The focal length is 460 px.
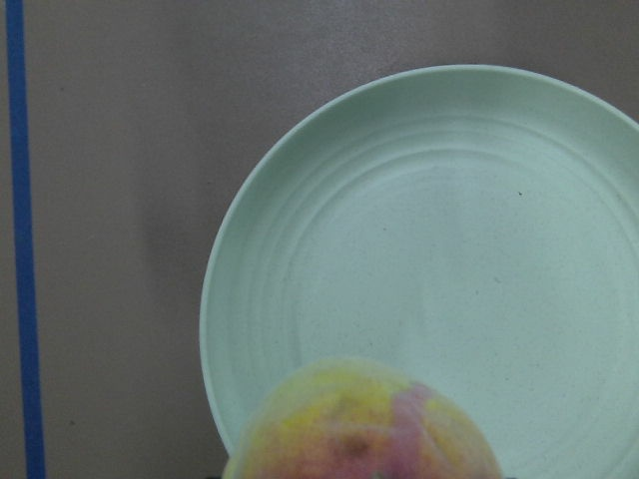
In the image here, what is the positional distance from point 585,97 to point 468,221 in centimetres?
7.5

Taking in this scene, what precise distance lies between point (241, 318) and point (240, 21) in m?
0.154

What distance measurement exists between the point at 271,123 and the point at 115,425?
173mm

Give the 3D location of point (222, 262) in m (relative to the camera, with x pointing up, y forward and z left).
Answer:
(-0.011, 0.205, 0.044)

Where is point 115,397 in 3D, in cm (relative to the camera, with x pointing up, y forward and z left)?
(-8.1, 23.3, 10.4)

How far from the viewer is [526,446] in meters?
0.213

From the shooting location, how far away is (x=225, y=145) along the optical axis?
0.781 feet

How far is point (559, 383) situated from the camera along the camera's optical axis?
21.4cm

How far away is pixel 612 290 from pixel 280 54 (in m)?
0.199

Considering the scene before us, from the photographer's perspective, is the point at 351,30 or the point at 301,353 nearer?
the point at 301,353

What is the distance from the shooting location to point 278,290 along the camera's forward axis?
215 millimetres

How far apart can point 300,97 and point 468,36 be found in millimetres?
91

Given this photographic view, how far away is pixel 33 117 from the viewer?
0.245 meters

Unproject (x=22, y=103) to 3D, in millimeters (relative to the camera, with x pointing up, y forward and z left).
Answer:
(72, 246, 159)

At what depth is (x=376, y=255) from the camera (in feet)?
0.724

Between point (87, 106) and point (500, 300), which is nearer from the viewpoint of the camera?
point (500, 300)

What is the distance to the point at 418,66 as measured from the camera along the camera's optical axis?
0.235 metres

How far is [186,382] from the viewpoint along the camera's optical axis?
232 millimetres

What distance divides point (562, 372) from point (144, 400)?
203 millimetres

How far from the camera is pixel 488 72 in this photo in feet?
0.668

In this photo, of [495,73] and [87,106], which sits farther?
[87,106]
